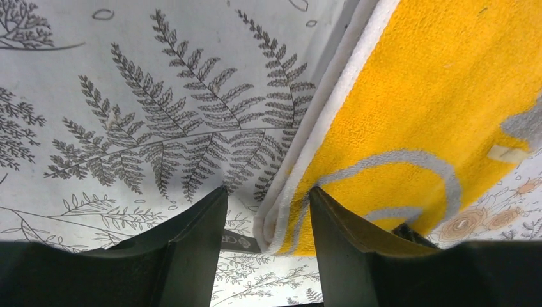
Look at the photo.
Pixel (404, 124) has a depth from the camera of 13 cm.
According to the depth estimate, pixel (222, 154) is 13 cm from the camera.
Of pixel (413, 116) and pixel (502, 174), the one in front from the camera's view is pixel (413, 116).
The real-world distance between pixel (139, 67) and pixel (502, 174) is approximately 21 cm.
